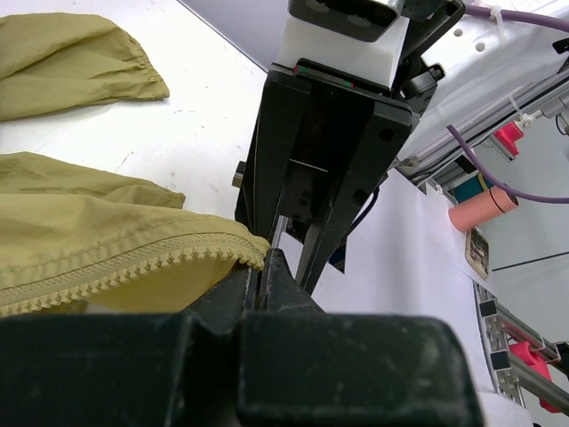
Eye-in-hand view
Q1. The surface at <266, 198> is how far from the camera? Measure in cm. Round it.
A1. approx. 18 cm

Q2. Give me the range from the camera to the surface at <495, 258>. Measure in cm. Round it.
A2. approx. 239 cm

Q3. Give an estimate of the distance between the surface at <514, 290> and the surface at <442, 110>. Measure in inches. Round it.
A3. approx. 91 in

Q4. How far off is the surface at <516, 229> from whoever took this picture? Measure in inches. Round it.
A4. approx. 94 in

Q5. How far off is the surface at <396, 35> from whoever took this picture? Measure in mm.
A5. approx. 147 mm

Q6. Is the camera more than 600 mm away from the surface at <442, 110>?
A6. no

